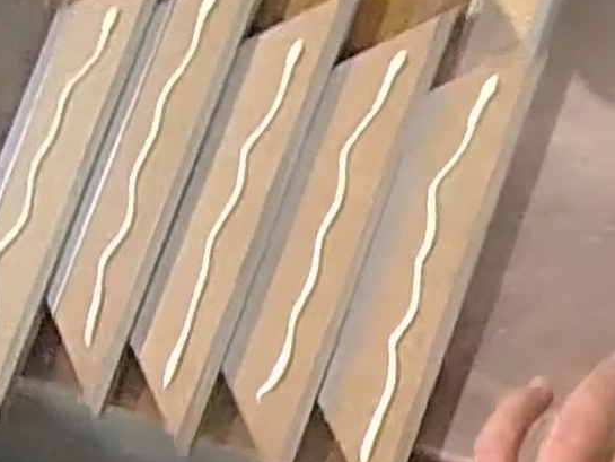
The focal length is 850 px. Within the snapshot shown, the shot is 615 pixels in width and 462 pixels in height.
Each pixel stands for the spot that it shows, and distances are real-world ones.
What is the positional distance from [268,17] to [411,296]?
14.6 centimetres

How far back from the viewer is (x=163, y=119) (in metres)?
0.401

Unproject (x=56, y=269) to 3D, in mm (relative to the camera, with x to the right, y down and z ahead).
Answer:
(-116, 18, 400)

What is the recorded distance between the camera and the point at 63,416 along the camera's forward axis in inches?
15.55

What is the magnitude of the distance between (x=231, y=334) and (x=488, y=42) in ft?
0.576

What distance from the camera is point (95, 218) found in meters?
0.402

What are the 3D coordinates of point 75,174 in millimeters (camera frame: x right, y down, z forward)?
(-108, -26, 404)

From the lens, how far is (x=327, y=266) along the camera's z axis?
38.4 cm

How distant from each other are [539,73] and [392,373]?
14.7 centimetres

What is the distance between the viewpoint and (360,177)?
1.259 feet

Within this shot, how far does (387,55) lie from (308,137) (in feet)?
0.166

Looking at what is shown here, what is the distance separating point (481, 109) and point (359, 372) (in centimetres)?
12.8

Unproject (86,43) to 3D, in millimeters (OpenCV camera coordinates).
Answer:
(-103, -87, 406)

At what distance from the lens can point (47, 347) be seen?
40.1cm

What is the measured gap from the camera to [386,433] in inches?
14.44

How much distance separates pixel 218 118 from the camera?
39.8 centimetres

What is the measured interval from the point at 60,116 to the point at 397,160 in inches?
6.28

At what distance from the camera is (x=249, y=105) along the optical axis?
39.7cm
